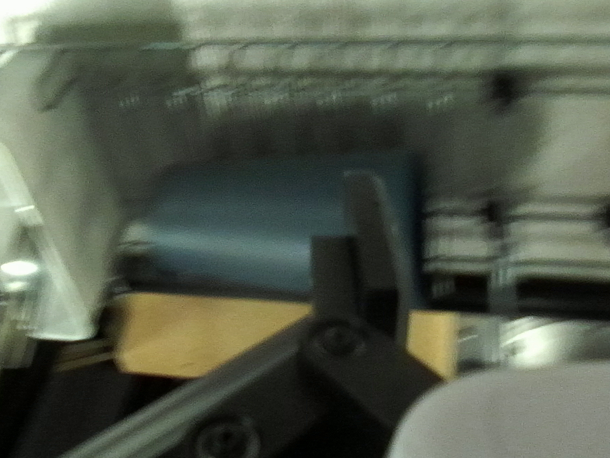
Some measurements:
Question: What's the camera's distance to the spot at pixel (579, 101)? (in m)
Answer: Looks like 0.378 metres.

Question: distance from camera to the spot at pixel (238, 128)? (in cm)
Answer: The depth is 43.3 centimetres.

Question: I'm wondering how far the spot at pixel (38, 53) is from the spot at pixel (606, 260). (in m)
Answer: Roughly 0.362 metres in a straight line.

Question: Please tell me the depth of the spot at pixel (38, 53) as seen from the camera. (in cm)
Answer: 42.3 centimetres from the camera.

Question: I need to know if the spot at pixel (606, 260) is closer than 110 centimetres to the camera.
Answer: yep

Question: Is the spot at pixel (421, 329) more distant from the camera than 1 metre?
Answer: nope

